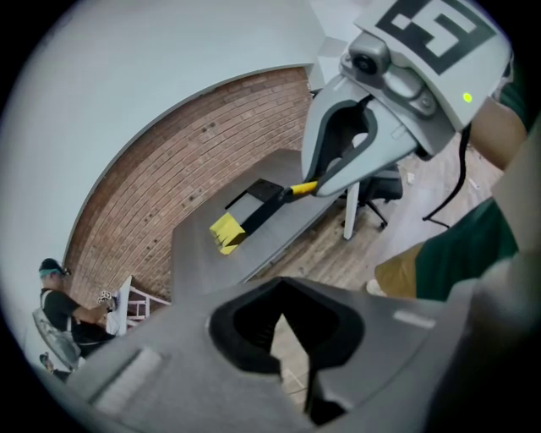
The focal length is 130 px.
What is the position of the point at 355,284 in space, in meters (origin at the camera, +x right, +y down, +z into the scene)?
(0.642, 0.552, 0.833)

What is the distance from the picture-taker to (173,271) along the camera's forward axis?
585 mm

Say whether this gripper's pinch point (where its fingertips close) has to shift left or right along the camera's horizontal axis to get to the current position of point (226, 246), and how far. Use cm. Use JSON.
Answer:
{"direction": "left", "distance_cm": 20.3}

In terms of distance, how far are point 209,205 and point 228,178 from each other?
0.931ft

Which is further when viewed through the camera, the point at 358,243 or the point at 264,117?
the point at 358,243

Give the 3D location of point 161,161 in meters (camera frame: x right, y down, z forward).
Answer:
(-0.777, -0.366, 0.681)

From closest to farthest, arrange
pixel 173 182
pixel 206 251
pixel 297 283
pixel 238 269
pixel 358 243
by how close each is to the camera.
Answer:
1. pixel 297 283
2. pixel 238 269
3. pixel 206 251
4. pixel 173 182
5. pixel 358 243

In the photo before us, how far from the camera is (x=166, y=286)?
1080 mm

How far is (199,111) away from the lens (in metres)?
0.66

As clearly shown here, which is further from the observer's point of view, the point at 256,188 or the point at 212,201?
the point at 212,201

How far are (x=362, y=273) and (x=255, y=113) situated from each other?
61.23 inches

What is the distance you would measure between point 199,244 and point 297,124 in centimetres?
131.8

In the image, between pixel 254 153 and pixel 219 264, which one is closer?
pixel 219 264

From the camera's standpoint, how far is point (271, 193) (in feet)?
1.82

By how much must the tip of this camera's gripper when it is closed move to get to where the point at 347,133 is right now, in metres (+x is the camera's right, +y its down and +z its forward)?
(0.073, -0.144, 0.007)

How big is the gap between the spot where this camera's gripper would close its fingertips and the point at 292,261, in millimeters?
1135

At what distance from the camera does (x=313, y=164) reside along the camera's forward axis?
119mm

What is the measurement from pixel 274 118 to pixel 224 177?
2.199 ft

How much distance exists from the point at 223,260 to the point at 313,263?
839 mm

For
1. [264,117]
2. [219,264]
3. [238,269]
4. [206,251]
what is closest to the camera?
[238,269]

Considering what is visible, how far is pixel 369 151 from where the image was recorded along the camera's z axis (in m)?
0.08

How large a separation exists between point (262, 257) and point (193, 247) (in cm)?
46.8

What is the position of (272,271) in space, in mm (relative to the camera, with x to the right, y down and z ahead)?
(-12, 551, 1165)

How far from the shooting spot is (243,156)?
39.21 inches

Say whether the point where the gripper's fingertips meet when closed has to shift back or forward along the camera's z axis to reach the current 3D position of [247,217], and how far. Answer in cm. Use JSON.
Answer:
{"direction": "forward", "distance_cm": 42.8}

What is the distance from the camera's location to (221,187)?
3.323 feet

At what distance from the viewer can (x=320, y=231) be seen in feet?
4.11
